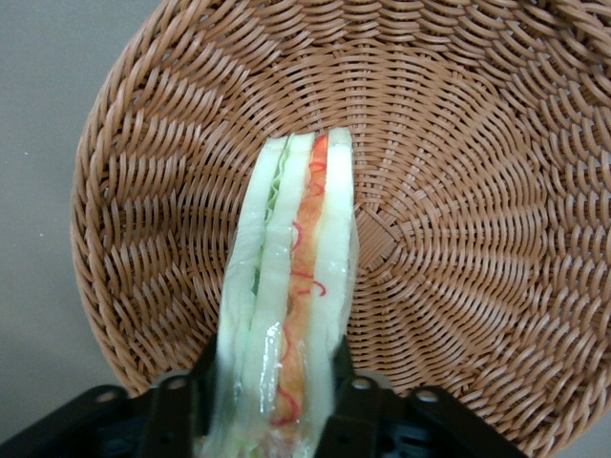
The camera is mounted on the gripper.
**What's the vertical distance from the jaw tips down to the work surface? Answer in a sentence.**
The drop is 78 millimetres.

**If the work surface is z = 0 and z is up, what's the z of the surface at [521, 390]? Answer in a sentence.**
It's 38 millimetres up.

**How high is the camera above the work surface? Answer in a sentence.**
The camera is at 229 millimetres.

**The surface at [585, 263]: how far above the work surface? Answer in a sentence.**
Its height is 34 millimetres.

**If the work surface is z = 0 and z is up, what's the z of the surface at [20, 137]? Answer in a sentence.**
It's 0 millimetres up.

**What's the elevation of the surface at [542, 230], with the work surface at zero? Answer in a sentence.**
Its height is 16 millimetres.

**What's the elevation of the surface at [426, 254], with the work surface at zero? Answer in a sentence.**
It's 15 millimetres up.

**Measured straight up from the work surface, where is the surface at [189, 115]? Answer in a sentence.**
Its height is 22 millimetres.

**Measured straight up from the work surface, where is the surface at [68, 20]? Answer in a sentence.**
It's 0 millimetres up.

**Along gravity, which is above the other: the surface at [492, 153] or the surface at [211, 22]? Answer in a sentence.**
The surface at [211, 22] is higher.

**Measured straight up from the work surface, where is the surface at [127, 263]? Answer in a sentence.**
Its height is 38 millimetres.

